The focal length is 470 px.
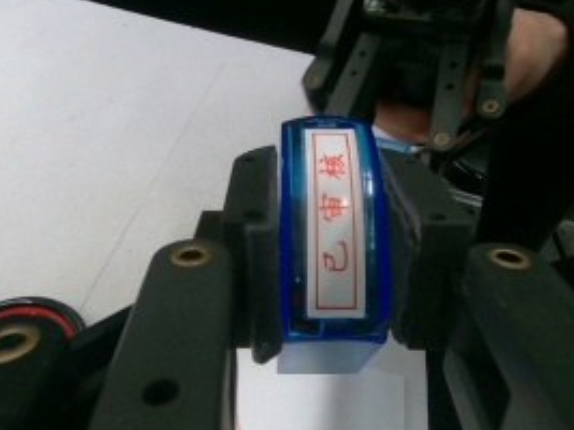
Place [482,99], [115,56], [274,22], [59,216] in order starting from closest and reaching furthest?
1. [482,99]
2. [59,216]
3. [115,56]
4. [274,22]

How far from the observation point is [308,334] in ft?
0.298

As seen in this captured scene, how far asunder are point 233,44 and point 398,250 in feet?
1.502

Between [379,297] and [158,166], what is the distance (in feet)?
0.943

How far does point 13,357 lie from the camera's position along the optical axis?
0.058m

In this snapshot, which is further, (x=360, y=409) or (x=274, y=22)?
(x=274, y=22)

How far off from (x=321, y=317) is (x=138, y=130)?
1.064ft

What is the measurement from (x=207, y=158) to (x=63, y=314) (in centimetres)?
16.7

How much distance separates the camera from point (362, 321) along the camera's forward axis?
3.58 inches

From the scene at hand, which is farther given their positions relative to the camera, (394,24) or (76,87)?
(76,87)

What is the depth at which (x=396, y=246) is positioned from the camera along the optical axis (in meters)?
0.091

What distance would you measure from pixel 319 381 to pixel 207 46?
0.370 meters

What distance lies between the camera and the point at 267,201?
0.288 ft

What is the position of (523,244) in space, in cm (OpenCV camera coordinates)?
(22.3, 2.8, 43.5)

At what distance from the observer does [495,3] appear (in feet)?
0.635

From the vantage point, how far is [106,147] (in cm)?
35.6

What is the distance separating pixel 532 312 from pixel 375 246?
1.27 inches

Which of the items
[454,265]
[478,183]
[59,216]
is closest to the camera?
[454,265]

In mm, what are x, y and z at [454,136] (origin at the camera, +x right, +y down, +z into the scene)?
(61, -28, 170)

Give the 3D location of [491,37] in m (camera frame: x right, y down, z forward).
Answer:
(0.081, -0.071, 0.187)

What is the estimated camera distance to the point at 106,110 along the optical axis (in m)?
0.386

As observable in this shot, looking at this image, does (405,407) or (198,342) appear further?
(405,407)

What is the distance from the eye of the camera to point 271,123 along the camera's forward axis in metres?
0.411
